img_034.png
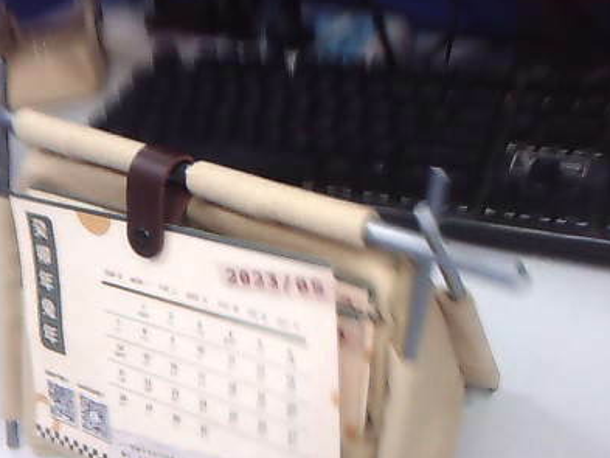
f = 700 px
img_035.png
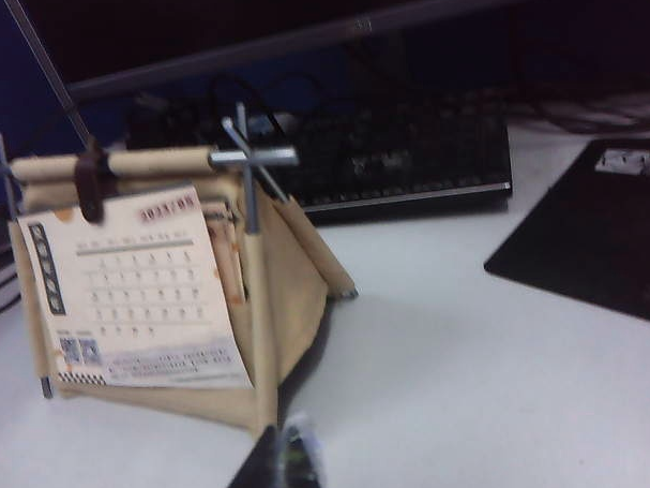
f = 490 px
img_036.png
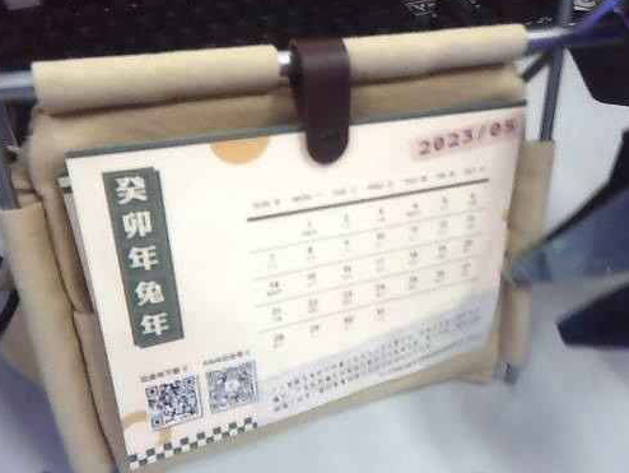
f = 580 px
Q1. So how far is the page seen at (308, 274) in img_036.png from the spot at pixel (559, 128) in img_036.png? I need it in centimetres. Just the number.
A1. 30.1

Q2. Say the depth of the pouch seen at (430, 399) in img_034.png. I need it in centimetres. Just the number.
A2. 23.6

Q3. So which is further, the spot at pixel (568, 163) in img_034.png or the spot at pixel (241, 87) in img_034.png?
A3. spot at pixel (241, 87) in img_034.png

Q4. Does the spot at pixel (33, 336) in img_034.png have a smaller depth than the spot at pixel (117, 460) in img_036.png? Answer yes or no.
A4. no

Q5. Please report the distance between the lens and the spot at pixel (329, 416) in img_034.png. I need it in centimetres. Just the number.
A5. 23.0

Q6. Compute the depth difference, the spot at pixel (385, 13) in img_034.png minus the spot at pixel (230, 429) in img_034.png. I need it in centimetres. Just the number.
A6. 33.5

